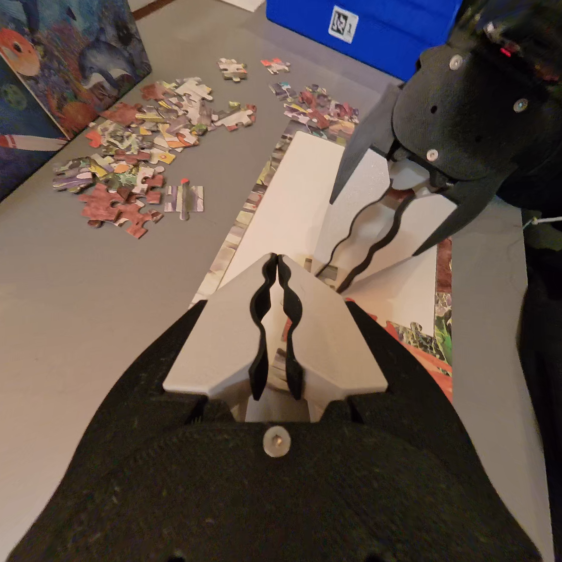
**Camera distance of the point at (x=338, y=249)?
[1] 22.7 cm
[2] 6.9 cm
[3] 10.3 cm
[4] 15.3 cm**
1

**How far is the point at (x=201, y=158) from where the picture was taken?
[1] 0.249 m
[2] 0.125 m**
1

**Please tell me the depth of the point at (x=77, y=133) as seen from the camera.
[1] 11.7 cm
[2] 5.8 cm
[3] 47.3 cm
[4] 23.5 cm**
4

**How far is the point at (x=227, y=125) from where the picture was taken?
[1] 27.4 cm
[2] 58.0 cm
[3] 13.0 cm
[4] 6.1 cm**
1

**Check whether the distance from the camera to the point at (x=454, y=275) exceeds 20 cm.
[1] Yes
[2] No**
1

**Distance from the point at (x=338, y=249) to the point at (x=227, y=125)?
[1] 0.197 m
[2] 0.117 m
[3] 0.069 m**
1

